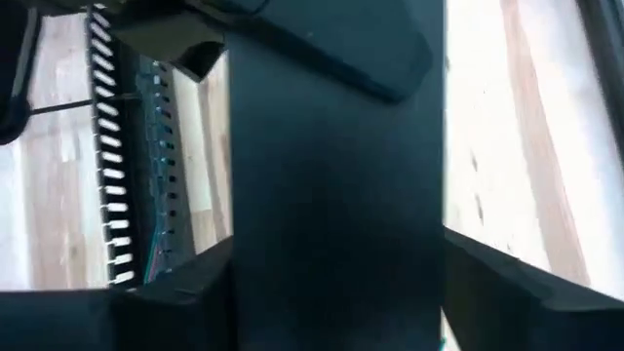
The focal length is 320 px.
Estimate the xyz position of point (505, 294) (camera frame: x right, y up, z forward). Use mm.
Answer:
(40, -25, 66)

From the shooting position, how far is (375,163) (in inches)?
3.19

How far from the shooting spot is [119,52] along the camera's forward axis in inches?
11.32

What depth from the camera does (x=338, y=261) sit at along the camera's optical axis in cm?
8.2

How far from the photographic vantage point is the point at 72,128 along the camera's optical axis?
0.959 feet

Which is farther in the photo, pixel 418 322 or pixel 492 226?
pixel 492 226

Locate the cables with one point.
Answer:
(157,146)

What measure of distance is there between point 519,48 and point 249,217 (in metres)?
0.317

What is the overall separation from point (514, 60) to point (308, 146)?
0.960 feet

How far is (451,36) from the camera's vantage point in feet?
0.949

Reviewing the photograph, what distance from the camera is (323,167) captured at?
0.080 metres

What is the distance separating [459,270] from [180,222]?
242 mm

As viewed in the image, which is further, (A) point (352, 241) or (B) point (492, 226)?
(B) point (492, 226)

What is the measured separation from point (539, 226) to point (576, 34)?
180 mm

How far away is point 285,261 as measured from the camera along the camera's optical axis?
8.1cm

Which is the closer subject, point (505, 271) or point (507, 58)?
point (505, 271)

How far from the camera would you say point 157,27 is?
93 mm

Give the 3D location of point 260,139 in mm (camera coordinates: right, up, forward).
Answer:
(-13, 9, 78)
